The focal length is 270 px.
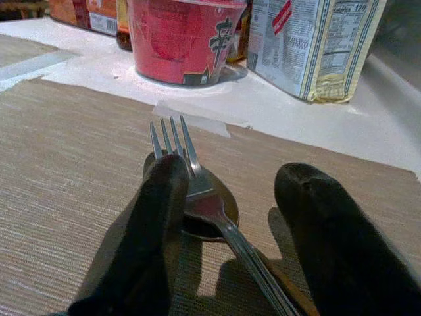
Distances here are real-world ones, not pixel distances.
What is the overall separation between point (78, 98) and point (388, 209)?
23.7cm

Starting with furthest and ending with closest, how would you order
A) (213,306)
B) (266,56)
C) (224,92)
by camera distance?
(266,56) > (224,92) > (213,306)

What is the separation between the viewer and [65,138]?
0.17 meters

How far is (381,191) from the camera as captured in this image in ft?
0.56

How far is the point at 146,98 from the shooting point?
0.24 metres

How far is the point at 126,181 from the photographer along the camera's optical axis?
0.14 m

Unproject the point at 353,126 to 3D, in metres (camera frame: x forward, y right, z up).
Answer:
(0.258, 0.141, 0.029)

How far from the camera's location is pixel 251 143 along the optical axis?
19.8cm

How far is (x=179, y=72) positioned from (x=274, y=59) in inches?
4.87

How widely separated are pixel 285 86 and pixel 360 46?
0.09 metres

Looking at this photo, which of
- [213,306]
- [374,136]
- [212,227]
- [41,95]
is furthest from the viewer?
[374,136]

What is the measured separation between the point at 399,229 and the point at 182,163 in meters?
0.13

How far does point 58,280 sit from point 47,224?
0.094 feet

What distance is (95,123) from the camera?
190 millimetres

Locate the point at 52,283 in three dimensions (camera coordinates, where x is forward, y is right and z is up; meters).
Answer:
(0.095, -0.057, -0.046)

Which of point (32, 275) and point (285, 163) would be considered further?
point (285, 163)

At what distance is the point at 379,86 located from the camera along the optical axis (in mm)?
344

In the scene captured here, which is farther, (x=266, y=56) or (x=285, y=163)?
(x=266, y=56)

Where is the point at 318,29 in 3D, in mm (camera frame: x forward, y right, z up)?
(255, 106, 123)

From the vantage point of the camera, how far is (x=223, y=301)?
9.8 cm

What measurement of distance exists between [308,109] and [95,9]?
35.8 centimetres

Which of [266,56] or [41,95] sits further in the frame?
[266,56]

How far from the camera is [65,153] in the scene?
0.512 ft
